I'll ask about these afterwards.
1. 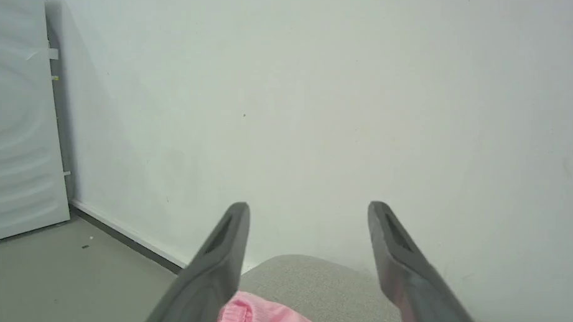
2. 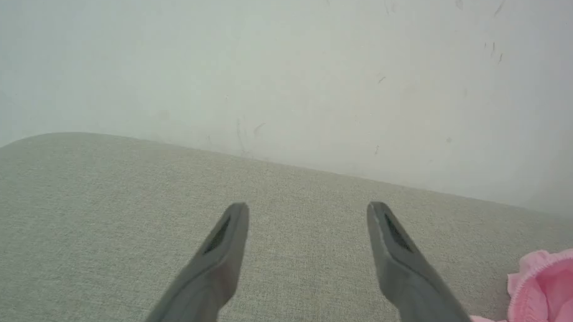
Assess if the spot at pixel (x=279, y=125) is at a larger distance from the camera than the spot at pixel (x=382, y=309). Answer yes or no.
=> Yes.
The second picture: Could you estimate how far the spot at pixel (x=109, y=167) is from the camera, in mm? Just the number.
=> 387
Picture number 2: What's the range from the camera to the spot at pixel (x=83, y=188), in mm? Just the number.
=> 340
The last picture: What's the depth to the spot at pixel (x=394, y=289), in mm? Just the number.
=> 76
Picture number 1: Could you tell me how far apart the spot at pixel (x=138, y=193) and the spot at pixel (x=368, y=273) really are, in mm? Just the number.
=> 903
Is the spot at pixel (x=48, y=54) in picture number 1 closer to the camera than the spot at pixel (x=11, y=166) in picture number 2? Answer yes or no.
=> No.
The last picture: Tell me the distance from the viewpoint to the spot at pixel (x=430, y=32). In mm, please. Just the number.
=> 478
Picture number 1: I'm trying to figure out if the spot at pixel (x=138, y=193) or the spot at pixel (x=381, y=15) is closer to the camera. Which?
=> spot at pixel (x=381, y=15)
